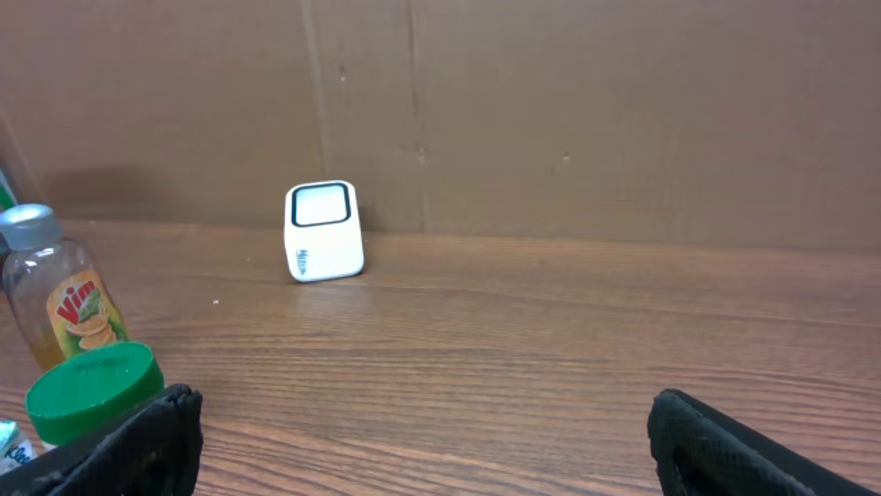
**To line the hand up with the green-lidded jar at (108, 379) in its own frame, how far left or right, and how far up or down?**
left: 20.0 cm, then down: 11.4 cm

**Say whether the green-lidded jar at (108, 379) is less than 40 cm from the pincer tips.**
yes

